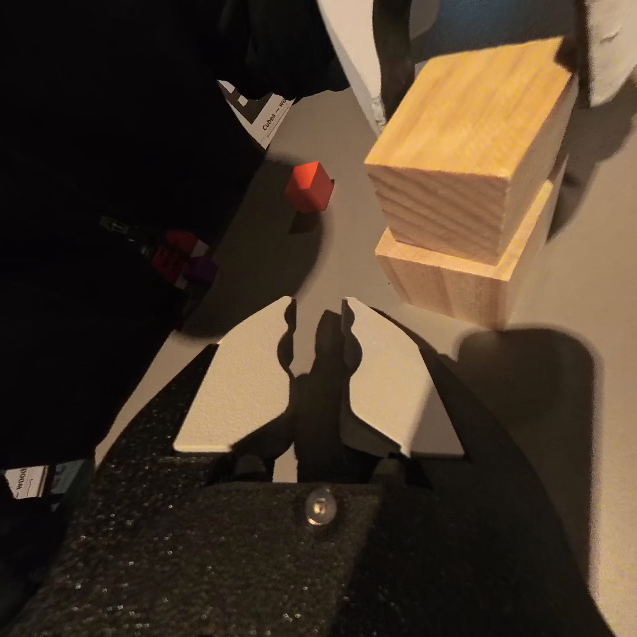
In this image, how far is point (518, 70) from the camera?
65 millimetres

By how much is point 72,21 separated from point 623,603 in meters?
0.37

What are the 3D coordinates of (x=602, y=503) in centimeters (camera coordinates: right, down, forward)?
(9.6, 6.3, 9.2)

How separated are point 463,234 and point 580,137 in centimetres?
12.8

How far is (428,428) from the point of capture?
6.6 centimetres

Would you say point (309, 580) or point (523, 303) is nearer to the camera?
point (309, 580)

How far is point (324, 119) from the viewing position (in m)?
0.27

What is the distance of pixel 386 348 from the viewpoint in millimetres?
91

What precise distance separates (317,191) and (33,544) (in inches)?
12.08

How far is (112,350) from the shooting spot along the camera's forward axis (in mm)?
235

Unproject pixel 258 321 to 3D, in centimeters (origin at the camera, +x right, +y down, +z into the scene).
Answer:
(-2.3, 0.1, 10.3)

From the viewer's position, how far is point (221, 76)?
290 mm

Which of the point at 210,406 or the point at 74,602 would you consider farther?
the point at 210,406

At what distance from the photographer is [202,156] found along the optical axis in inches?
10.03

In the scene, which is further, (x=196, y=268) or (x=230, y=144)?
(x=230, y=144)

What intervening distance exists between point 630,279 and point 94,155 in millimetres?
305

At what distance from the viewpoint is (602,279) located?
11.4 centimetres

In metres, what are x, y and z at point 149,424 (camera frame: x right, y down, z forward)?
(-0.042, 0.026, 0.066)

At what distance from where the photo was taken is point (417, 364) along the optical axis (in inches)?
3.33

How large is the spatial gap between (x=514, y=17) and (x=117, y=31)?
0.28m

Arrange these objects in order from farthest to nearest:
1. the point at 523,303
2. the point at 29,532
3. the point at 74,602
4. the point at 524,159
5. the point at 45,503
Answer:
the point at 45,503 → the point at 29,532 → the point at 523,303 → the point at 524,159 → the point at 74,602

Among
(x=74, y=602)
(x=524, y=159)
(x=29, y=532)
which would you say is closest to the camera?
(x=74, y=602)

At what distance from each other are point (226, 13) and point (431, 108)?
0.952 ft
